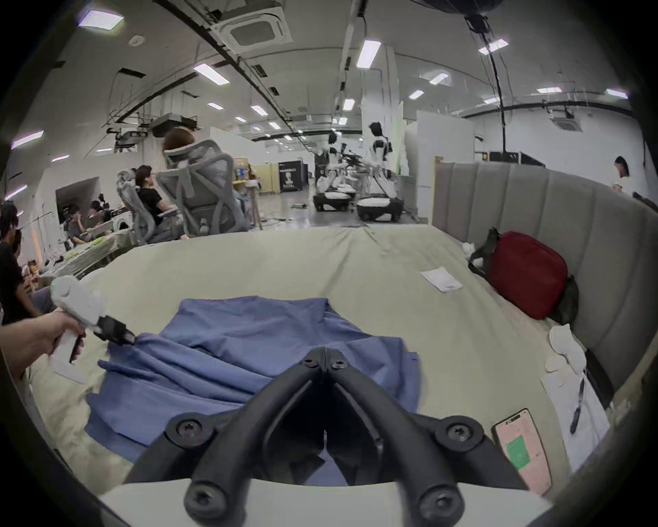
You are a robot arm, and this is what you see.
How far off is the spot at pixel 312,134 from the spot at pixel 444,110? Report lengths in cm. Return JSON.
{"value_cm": 518.0}
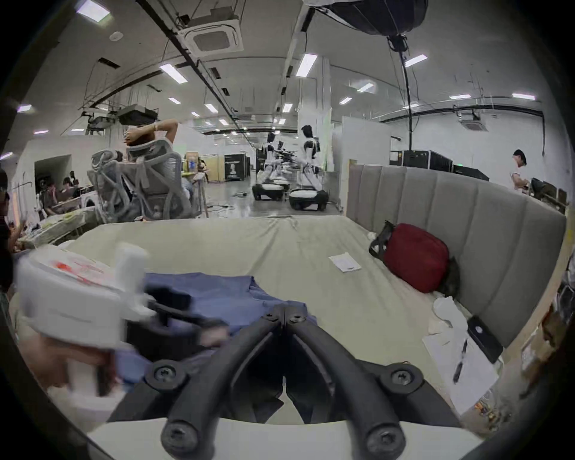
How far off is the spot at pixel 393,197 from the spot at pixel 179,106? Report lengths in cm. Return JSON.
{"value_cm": 839.8}
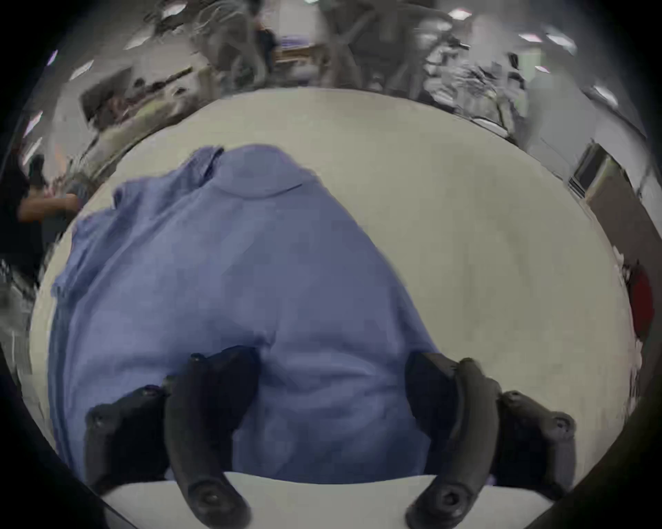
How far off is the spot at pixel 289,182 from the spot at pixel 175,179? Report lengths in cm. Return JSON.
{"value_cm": 16.0}
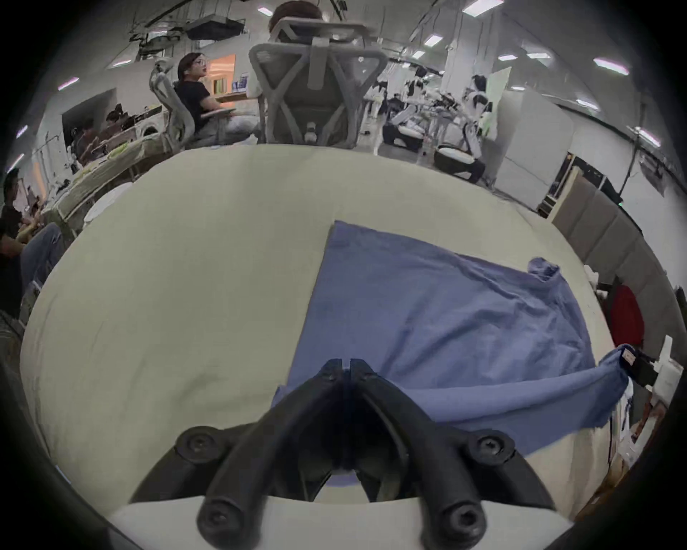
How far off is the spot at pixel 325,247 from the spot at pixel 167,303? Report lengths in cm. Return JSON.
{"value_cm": 25.2}
